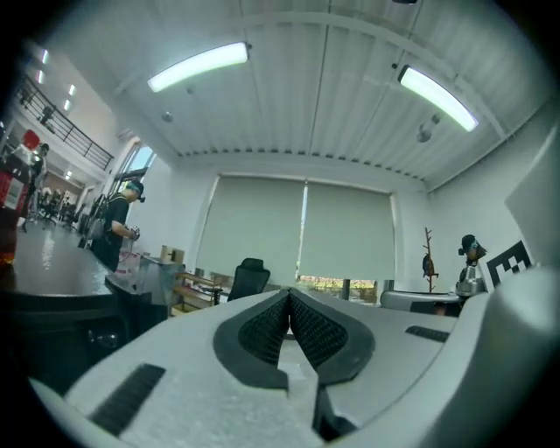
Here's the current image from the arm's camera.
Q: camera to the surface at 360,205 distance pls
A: It's about 211.0 cm away.
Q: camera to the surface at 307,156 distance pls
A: It's about 210.5 cm away.
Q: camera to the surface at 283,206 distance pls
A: It's about 215.9 cm away.
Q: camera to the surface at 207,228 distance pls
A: It's about 212.6 cm away.
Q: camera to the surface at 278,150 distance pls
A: It's about 208.7 cm away.
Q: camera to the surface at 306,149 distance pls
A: It's about 198.9 cm away.
